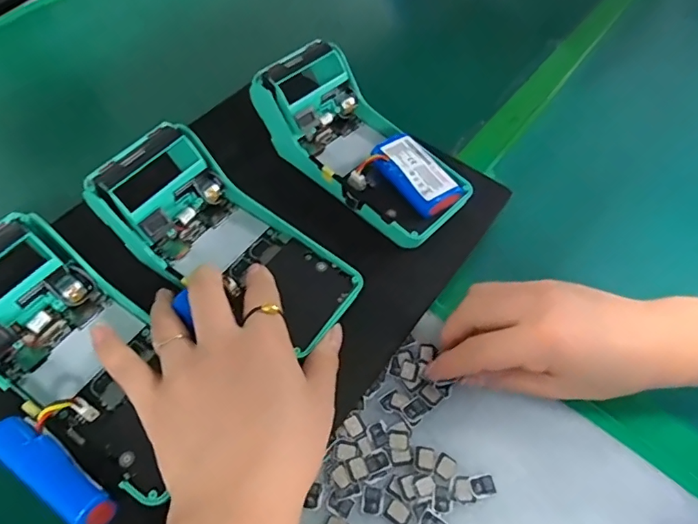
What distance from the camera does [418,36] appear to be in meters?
1.565

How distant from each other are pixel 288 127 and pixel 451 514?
277 mm

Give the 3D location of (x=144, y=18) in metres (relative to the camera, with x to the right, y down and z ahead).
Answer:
(-0.356, -0.424, 0.839)

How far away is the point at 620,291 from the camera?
109.7 cm

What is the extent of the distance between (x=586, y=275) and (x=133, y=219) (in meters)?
1.063

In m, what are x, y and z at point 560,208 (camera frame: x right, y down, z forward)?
(0.465, -0.118, 1.056)

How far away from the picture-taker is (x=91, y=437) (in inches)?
10.12

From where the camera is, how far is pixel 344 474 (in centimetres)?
28.4

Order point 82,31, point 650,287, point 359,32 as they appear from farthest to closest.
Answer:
point 359,32 > point 650,287 > point 82,31

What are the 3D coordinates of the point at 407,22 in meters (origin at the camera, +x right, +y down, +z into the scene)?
(0.188, -0.766, 1.542)

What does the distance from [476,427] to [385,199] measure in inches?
6.68

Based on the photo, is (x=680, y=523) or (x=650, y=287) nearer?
(x=680, y=523)

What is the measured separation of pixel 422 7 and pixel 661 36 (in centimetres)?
88.8

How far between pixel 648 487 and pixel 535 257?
2.890 ft

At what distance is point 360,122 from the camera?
0.400 m

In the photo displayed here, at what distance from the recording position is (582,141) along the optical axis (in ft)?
3.106

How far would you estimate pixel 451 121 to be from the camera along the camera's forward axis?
1789 mm

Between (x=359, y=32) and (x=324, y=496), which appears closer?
(x=324, y=496)

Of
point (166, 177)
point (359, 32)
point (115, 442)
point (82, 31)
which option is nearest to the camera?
point (115, 442)

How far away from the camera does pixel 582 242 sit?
108.0 centimetres

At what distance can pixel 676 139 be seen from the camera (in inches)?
33.86

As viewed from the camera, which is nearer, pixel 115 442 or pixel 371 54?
pixel 115 442

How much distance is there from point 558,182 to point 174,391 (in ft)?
3.207
